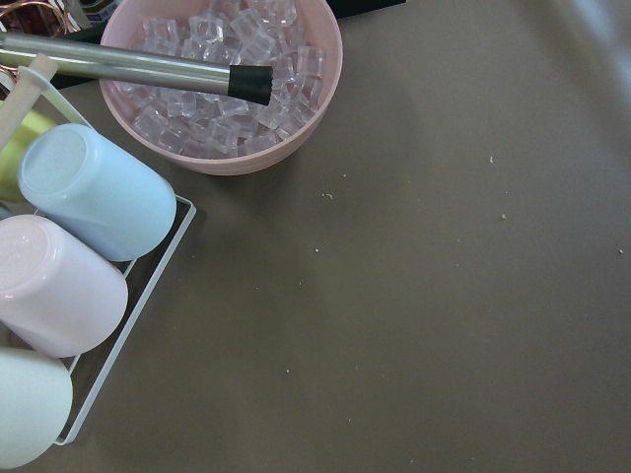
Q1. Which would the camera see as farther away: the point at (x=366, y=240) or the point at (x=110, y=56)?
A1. point at (x=366, y=240)

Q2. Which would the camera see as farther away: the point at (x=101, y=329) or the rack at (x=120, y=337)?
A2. rack at (x=120, y=337)

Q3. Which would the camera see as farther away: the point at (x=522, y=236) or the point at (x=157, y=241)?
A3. point at (x=522, y=236)

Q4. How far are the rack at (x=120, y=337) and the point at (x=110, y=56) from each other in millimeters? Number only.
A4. 231

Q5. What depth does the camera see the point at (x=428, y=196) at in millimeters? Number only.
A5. 449

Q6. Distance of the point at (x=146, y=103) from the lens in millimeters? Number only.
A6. 405

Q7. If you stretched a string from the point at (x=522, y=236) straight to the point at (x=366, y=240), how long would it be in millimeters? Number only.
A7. 149

